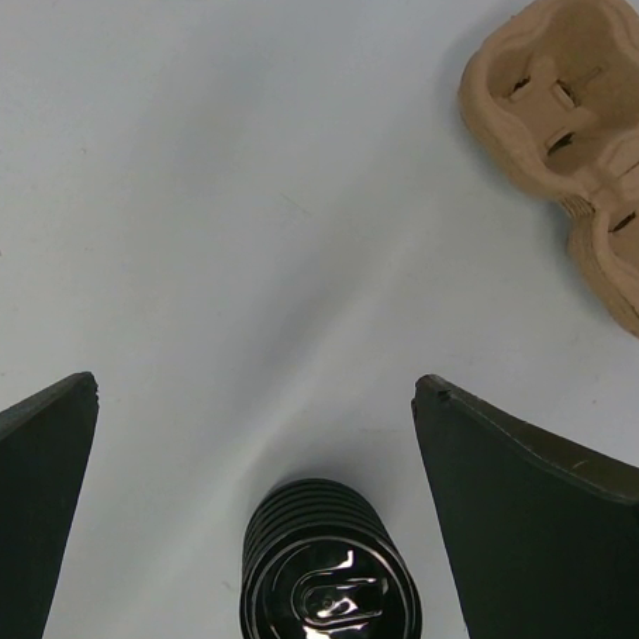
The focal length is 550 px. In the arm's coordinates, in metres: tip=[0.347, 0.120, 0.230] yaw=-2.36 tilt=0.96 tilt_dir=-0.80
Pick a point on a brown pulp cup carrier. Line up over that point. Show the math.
Brown pulp cup carrier: at (569, 95)
Spot straight below the gripper: (251, 371)
Gap right in the picture ≈ 0.201 m
Gap up in the picture ≈ 0.173 m
Picture right, in the arm's axes = (cos(yaw), sin(yaw)) = (cos(-2.36), sin(-2.36)) = (-0.710, -0.704)
Picture up, in the arm's axes = (-sin(yaw), cos(yaw)) = (0.704, -0.710)
Move = gap right * picture right + gap up * picture up = 0.201 * (-0.710, -0.704) + 0.173 * (0.704, -0.710) = (-0.021, -0.264) m
Goal = tip + move = (0.347, 0.120) + (-0.021, -0.264) = (0.326, -0.144) m
Length of the move = sqrt((-0.021)^2 + (-0.264)^2) = 0.265 m
Lined up before moving (within 0.02 m)? 0.265 >= 0.02, so no
